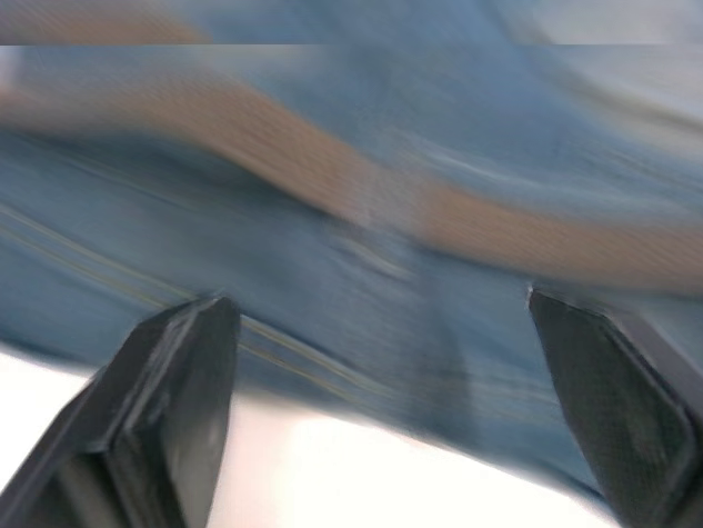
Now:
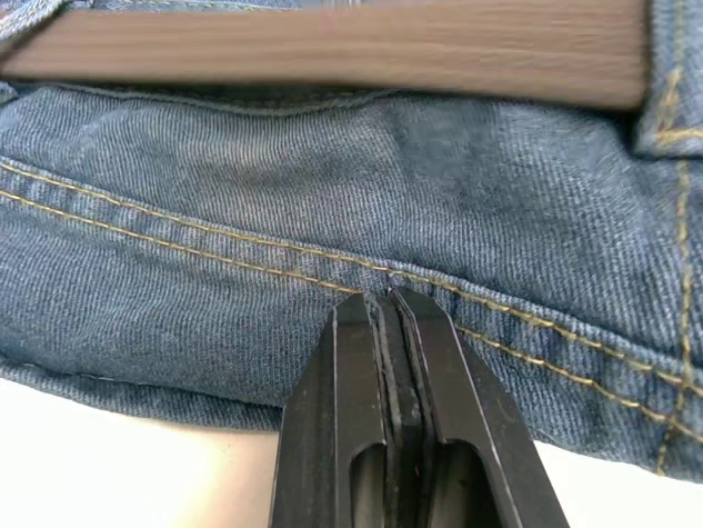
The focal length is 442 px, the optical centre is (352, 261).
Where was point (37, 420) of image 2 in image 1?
out of view
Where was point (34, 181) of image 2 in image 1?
out of view
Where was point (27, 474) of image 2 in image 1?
out of view
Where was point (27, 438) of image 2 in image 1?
out of view
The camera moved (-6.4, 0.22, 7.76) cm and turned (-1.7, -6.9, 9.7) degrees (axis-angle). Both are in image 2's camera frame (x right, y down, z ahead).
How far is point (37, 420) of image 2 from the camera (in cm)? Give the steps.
Match in image 1: out of view, so can't triangulate
Depth by eye: about 10.5 cm
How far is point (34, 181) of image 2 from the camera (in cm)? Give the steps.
Match in image 1: out of view, so can't triangulate
Depth by eye: about 11.4 cm
